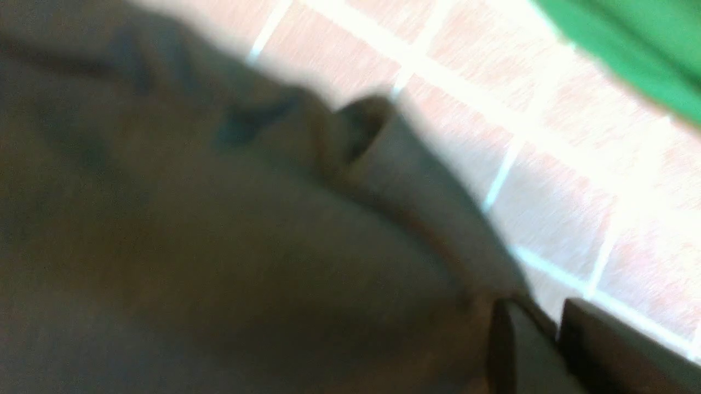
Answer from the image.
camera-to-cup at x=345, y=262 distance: Not found
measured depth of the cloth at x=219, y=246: 15.8 centimetres
